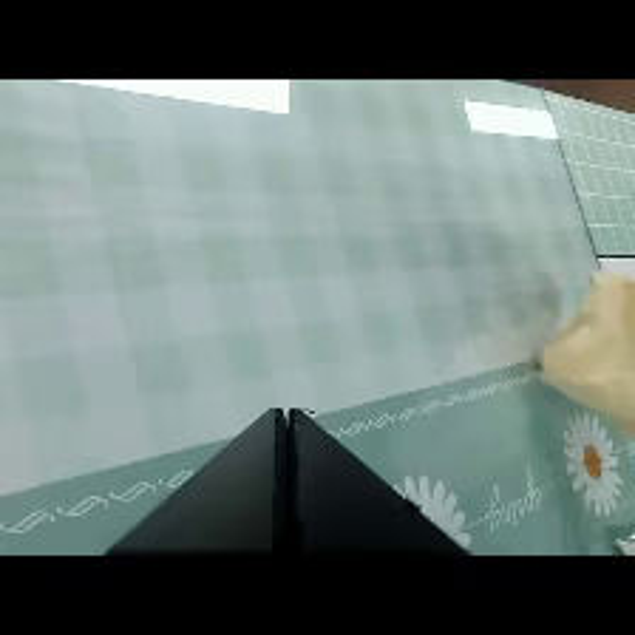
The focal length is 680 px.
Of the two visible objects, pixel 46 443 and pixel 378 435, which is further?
pixel 378 435

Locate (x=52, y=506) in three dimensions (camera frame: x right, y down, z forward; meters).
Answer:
(-0.145, 0.106, 0.406)

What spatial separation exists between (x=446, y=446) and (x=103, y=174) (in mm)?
388

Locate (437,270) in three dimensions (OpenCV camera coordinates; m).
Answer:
(0.148, -0.060, 0.710)

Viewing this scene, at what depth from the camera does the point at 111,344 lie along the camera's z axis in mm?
459

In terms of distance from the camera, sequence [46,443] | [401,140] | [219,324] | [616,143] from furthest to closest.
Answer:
1. [616,143]
2. [401,140]
3. [219,324]
4. [46,443]

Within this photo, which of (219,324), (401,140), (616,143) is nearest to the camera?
(219,324)

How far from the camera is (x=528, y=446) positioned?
722 millimetres

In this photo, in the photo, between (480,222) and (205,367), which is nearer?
(205,367)

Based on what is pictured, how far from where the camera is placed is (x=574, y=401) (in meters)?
0.802

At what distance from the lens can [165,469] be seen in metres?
0.458

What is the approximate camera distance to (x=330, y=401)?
566 mm

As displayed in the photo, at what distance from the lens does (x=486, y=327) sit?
0.735 meters

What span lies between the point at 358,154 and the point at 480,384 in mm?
265

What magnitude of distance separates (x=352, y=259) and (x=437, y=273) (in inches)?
4.77

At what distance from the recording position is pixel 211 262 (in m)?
0.529

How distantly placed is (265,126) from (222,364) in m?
0.232

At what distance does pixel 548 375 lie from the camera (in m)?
0.750

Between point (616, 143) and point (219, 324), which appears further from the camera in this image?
point (616, 143)

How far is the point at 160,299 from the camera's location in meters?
0.492

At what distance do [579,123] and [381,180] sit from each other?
0.499 metres

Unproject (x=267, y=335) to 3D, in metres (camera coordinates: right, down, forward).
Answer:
(-0.022, 0.006, 0.544)

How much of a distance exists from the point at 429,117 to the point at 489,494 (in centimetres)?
42.1
